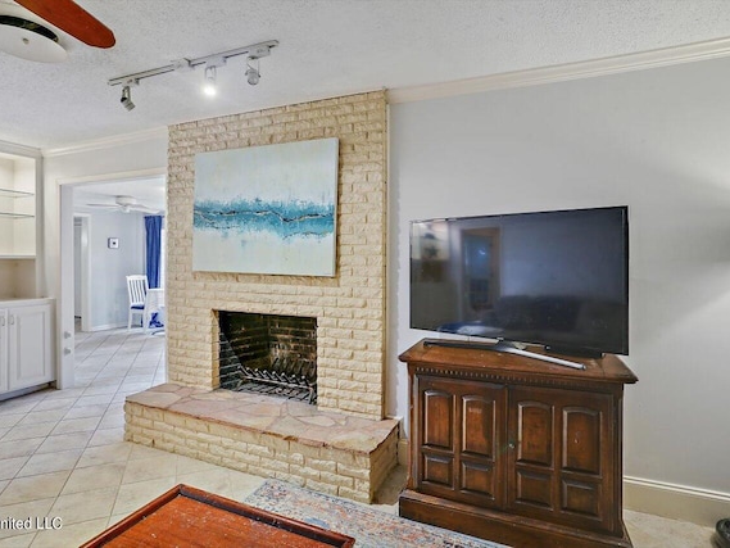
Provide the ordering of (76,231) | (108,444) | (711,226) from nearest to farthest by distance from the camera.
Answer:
(711,226)
(108,444)
(76,231)

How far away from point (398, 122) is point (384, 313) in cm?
129

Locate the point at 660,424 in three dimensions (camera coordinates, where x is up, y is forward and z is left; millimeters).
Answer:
(-806, 2119, -1583)

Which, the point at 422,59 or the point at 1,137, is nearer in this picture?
the point at 422,59

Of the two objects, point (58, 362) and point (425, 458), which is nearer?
point (425, 458)

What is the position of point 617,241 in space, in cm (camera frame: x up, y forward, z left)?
(15, 181, -116)

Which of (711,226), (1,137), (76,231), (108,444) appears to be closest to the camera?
(711,226)

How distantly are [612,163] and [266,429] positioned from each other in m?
2.55

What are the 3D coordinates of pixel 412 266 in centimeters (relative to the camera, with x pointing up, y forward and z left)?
(5, 237, -29)

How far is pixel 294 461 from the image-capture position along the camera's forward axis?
2.37m

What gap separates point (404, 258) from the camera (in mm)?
2616

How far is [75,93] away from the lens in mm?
2599

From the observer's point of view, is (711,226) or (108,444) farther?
(108,444)

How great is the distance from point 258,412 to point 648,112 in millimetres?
2954

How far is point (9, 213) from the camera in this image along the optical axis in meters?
3.98

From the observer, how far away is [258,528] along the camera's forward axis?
4.46 ft

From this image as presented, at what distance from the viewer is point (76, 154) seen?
3.83 m

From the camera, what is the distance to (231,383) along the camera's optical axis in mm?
3272

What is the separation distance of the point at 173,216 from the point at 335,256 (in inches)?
61.0

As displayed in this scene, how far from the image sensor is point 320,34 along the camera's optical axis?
1926 millimetres

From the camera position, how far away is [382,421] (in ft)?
8.46

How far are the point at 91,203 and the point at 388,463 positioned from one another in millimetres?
6523

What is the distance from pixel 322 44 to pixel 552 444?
226 centimetres
